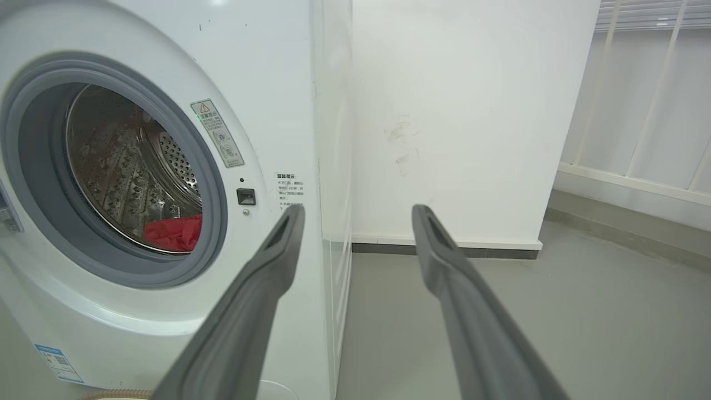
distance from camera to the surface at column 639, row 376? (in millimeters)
around 589 millimeters
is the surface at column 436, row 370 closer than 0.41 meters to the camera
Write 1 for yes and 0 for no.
0
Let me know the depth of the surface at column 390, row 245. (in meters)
around 1.049 meters
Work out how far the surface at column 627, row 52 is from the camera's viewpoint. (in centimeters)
around 109.9 centimeters
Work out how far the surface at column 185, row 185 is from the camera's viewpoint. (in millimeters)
around 780 millimeters
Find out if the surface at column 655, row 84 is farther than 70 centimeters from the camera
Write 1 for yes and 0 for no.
1
